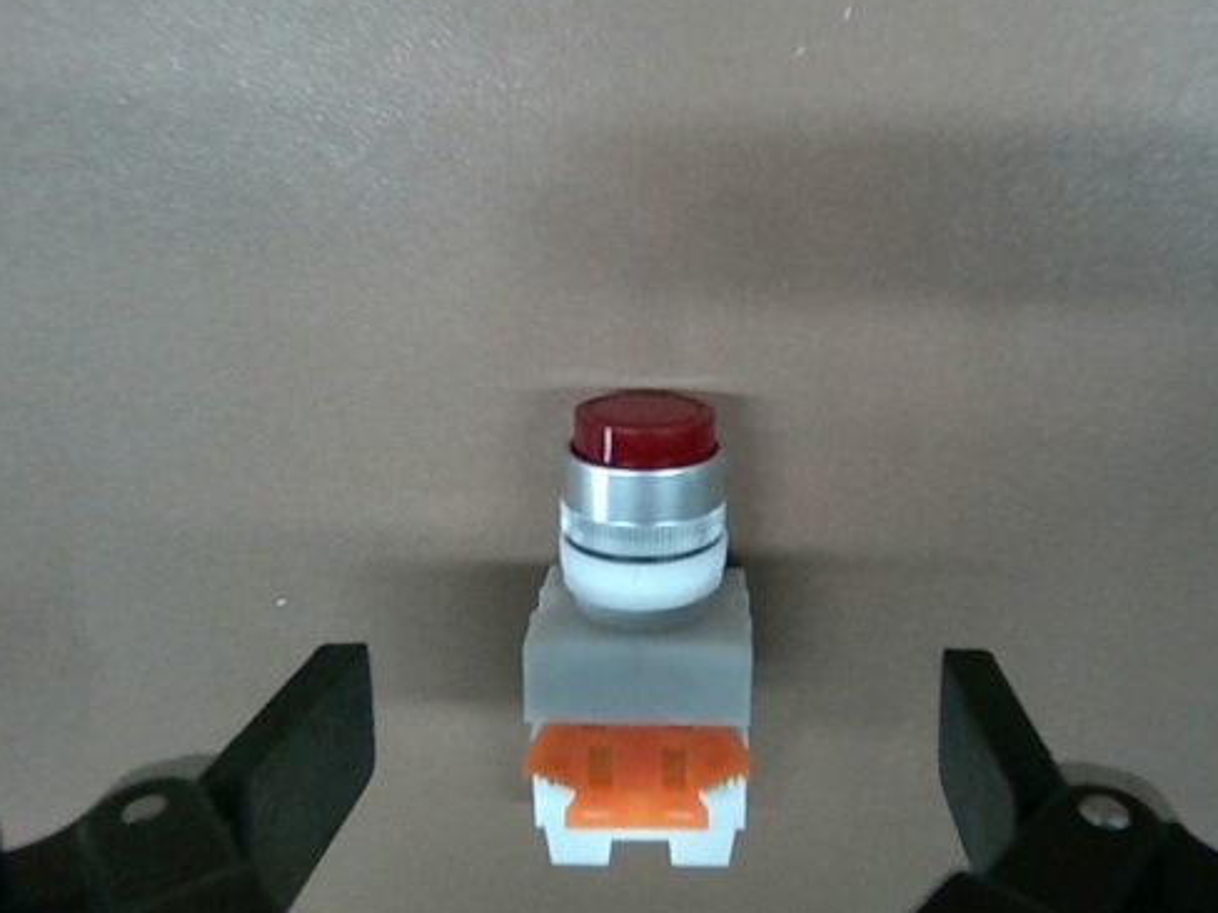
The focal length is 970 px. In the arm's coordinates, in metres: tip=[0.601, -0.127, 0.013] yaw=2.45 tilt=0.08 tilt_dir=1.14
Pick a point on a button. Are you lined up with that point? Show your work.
Button: at (642, 617)
Going straight down, the gripper lands at: (655, 703)
Gap right in the image ≈ -0.002 m
Gap up in the image ≈ 0.018 m
Image right, in the arm's axes = (cos(yaw), sin(yaw)) = (cos(2.45), sin(2.45)) = (-0.770, 0.638)
Image up, in the arm's axes = (-sin(yaw), cos(yaw)) = (-0.638, -0.770)
Move = gap right × image right + gap up × image up = -0.002 × (-0.770, 0.638) + 0.018 × (-0.638, -0.770) = (-0.010, -0.015) m
New position = tip + move = (0.601, -0.127) + (-0.010, -0.015) = (0.591, -0.142) m
Distance to move = √((-0.010)² + (-0.015)²) = 0.018 m
Lined up (within 0.02 m)? 0.018 < 0.02, so yes
